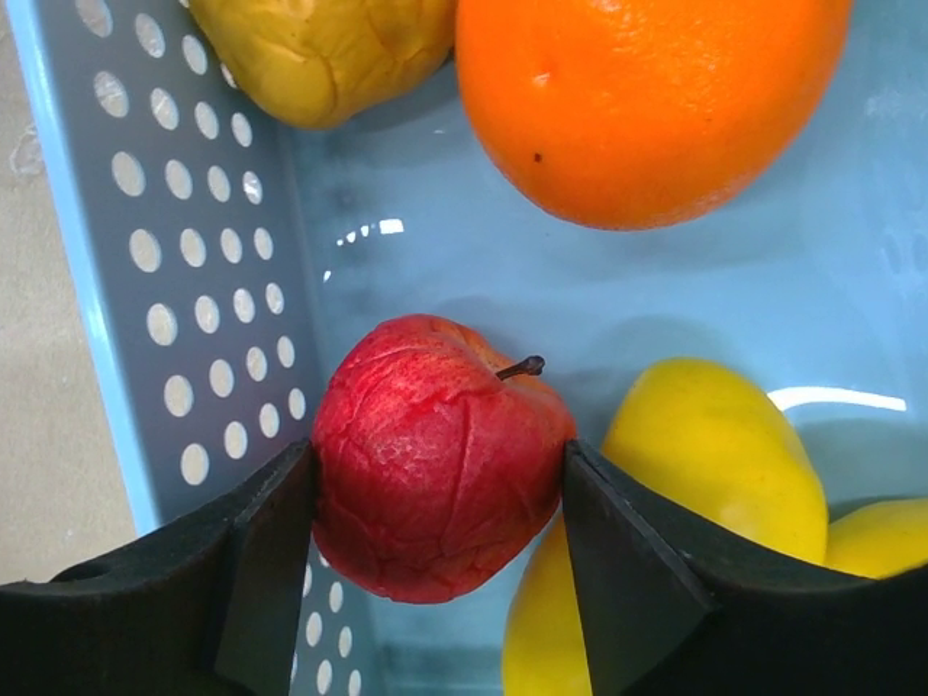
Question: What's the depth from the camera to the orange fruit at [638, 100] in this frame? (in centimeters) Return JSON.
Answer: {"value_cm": 10.6}

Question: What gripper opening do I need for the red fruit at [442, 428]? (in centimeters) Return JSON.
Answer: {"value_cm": 5.7}

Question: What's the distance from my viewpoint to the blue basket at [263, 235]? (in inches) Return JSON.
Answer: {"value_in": 6.5}

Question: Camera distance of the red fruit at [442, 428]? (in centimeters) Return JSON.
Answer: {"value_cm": 12.9}

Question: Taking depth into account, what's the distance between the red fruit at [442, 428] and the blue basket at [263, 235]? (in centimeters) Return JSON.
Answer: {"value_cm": 7.5}

